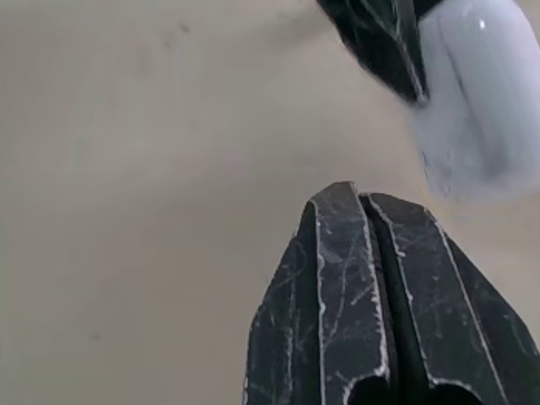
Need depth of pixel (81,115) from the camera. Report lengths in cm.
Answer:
21.9 cm
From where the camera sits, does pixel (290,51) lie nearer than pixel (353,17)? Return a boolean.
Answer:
false
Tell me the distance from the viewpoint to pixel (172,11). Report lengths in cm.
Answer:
22.7 cm
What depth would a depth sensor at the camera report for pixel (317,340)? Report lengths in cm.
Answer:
6.4 cm
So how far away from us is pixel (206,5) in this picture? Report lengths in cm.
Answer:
22.5 cm
